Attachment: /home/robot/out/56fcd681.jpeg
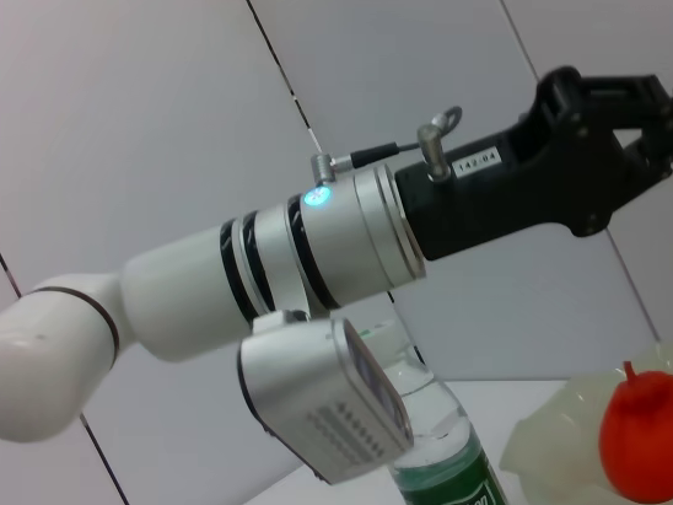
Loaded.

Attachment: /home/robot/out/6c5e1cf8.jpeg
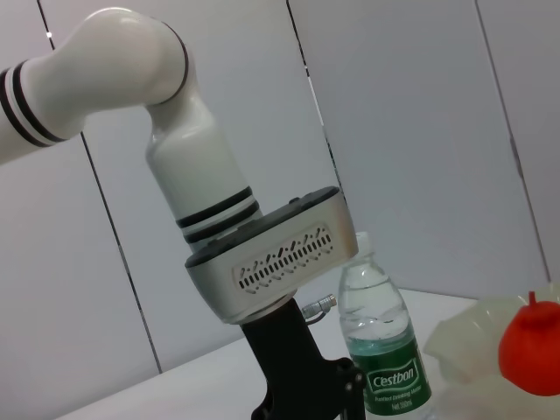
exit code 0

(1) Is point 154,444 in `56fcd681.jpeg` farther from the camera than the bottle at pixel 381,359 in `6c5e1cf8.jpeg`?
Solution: Yes.
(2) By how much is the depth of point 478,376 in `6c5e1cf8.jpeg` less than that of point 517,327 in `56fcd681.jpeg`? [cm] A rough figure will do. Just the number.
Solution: 32
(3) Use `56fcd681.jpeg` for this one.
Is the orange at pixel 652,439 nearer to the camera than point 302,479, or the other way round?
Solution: orange at pixel 652,439
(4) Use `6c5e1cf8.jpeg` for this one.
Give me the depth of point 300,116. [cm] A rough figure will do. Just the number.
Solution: 95
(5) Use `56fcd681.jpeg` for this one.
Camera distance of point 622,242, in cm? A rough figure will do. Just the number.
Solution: 64
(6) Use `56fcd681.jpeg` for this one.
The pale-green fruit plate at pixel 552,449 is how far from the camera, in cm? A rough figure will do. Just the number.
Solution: 53
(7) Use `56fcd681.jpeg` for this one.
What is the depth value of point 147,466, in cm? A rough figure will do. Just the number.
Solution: 86
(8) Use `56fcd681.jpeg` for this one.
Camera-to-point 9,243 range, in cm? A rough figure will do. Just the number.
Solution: 83
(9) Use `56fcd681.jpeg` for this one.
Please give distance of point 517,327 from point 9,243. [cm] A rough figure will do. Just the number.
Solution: 56
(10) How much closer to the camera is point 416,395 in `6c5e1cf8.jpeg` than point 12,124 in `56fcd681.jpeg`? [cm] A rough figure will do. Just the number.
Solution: 39
